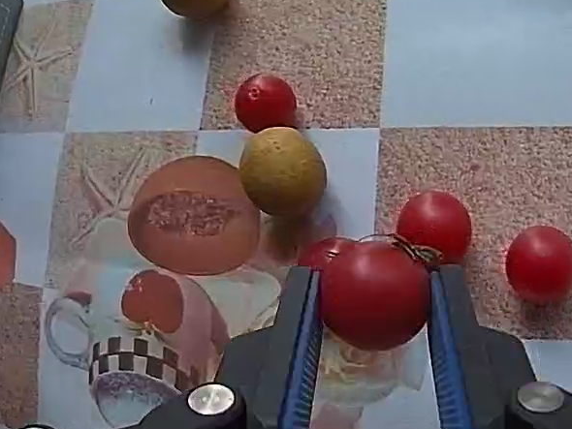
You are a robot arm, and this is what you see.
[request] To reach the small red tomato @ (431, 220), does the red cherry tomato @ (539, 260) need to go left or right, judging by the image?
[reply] Left
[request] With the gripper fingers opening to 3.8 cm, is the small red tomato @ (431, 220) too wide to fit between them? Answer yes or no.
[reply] No
